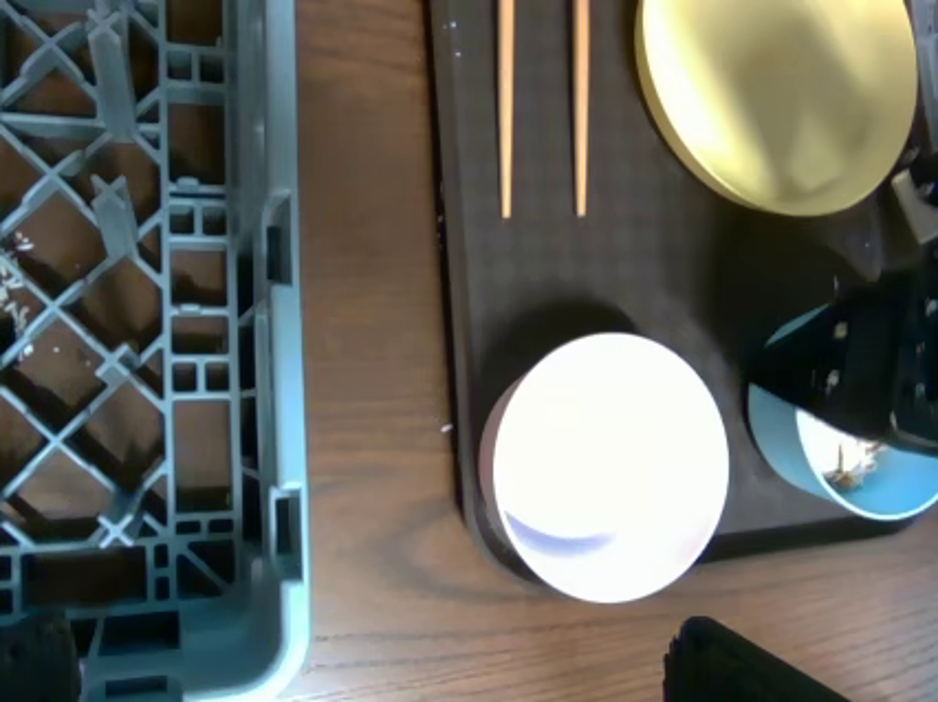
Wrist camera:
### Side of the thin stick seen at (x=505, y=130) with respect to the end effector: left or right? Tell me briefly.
Should be right.

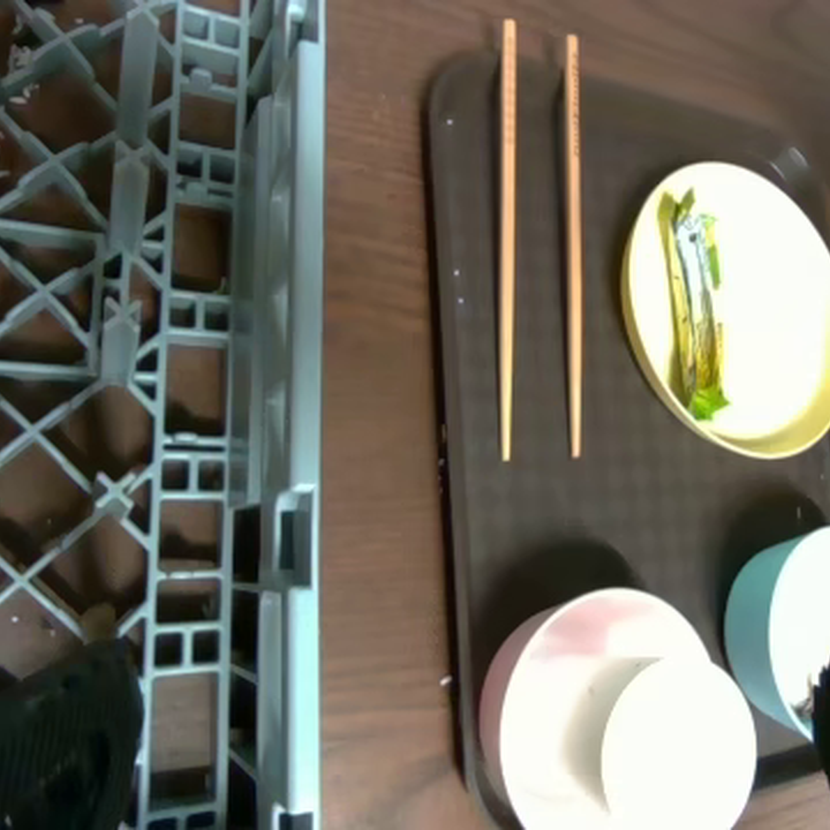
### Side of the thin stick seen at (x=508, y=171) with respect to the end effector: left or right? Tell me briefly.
Should be right.

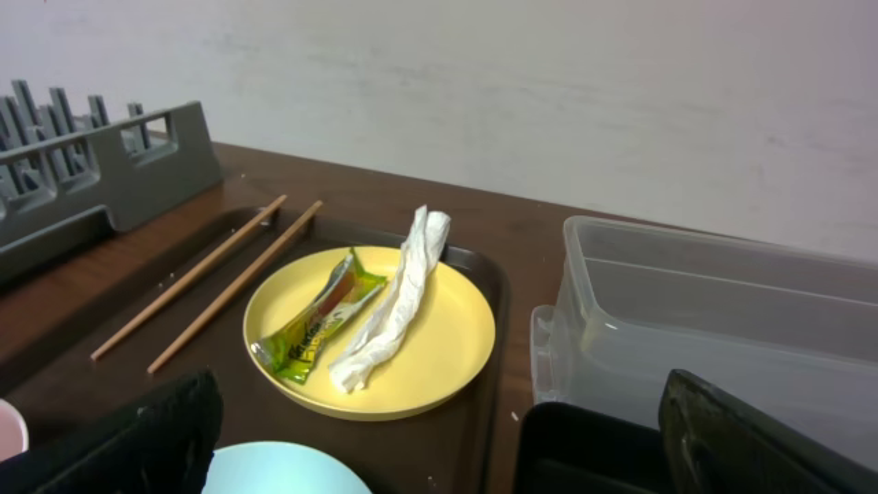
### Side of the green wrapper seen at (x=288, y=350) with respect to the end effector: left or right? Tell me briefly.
Should be left.

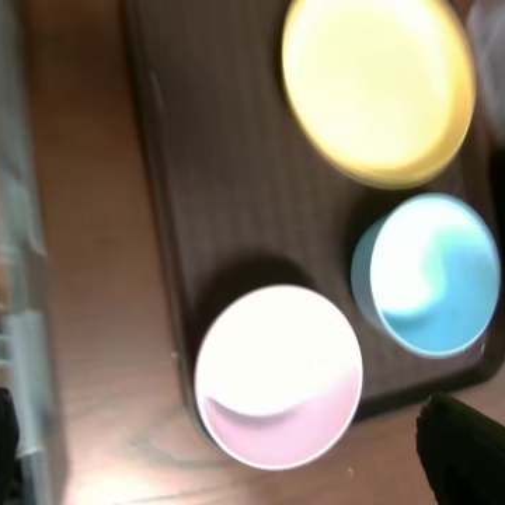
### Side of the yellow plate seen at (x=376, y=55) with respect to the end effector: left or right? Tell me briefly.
Should be right.

